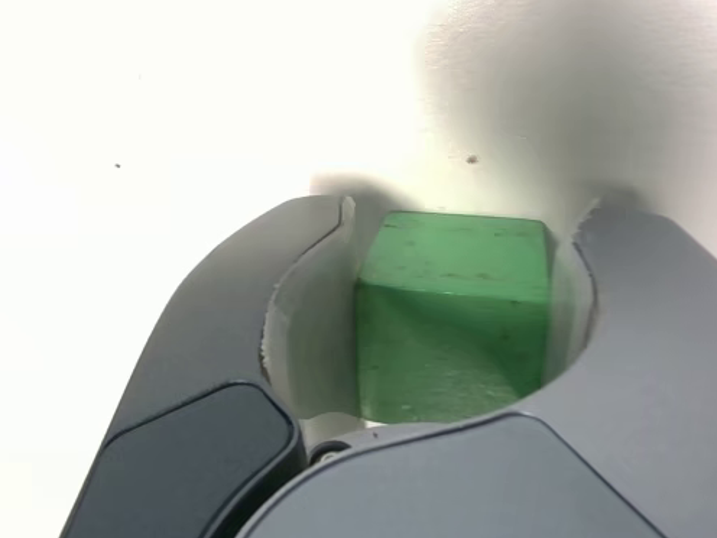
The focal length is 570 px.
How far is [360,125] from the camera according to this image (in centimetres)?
14.6

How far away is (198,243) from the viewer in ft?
0.581

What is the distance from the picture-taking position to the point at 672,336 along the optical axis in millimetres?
71

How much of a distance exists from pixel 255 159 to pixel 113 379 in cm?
11.4

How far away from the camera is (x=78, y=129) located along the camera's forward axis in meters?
0.168

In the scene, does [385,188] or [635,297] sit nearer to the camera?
[635,297]

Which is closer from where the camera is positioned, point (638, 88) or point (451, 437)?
point (451, 437)

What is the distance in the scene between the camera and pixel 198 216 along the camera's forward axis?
17.2 cm

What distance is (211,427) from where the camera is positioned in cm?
7.0

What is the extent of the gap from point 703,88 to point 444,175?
61mm

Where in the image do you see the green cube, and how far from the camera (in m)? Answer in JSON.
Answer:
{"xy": [456, 313], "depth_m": 0.115}

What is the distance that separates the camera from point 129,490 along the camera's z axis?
0.209ft

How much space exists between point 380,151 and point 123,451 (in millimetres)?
102

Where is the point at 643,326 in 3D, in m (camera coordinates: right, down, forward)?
(0.037, 0.007, 0.073)

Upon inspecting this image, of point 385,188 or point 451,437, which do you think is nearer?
point 451,437

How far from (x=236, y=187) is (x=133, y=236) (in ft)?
0.143

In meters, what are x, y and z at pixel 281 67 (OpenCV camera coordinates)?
(-0.020, -0.052, 0.144)

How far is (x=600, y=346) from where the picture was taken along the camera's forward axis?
0.230ft
